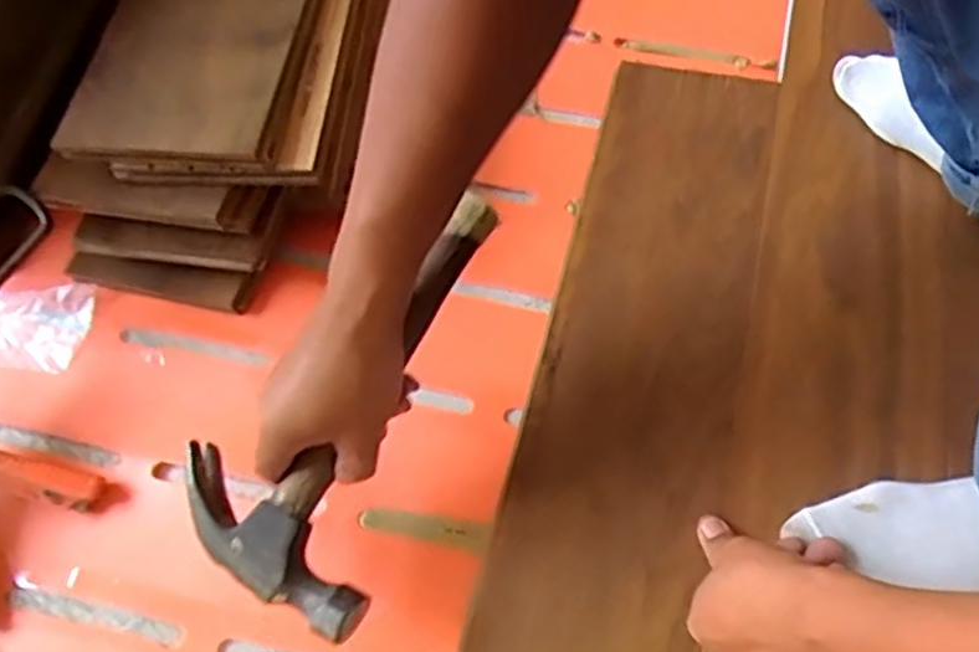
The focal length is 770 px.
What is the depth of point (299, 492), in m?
0.470
